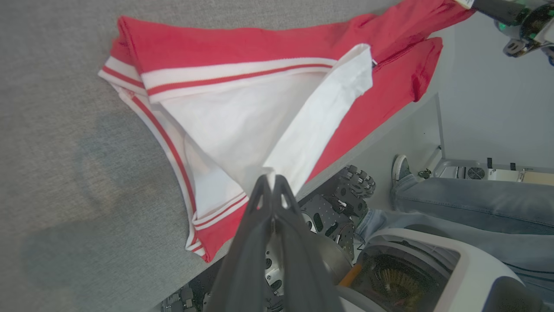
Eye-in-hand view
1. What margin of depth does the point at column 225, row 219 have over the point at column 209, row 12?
Around 3.3cm.
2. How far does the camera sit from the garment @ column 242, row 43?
Around 15.5cm.
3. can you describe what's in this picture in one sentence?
a red and white piece of clothing with striped trim lies partly folded on a grey surface below a dark gripper, with robotic equipment and someone's jeans-clad leg off to the right.
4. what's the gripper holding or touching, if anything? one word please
fabric
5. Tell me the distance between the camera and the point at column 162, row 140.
Around 15.2cm.
